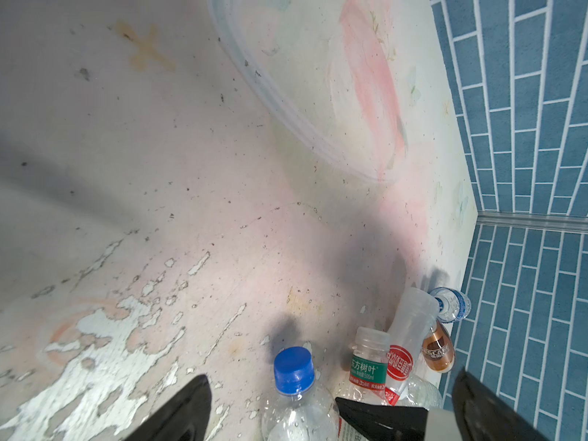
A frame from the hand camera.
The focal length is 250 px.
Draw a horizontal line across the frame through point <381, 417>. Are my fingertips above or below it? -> The fingertips appear above point <381, 417> in the frame.
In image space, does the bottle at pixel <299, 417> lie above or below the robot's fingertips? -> In the 2D image, the bottle at pixel <299, 417> is below the robot's fingertips.
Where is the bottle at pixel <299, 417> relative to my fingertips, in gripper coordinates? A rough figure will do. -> You'd move 2 centimeters left, 12 centimeters down and 6 centimeters forward.
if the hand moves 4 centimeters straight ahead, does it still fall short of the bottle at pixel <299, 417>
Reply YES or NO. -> YES.
